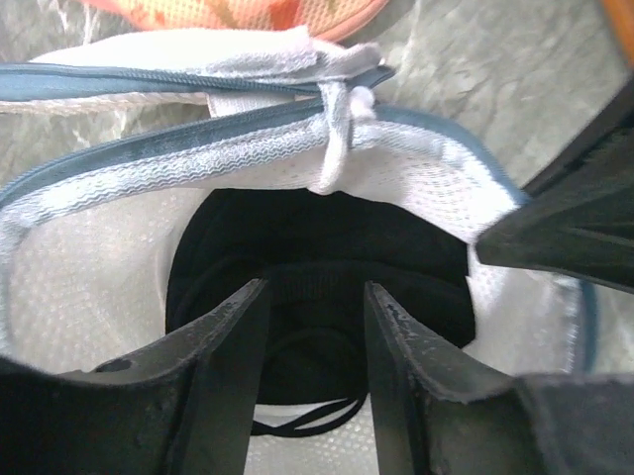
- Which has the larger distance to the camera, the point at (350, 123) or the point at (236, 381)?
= point at (350, 123)
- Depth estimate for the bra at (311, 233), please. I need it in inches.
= 8.2
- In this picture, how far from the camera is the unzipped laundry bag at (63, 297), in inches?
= 5.3
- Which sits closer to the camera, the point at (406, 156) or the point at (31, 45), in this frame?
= point at (406, 156)
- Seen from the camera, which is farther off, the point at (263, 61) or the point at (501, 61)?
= point at (501, 61)
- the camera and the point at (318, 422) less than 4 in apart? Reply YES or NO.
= NO.
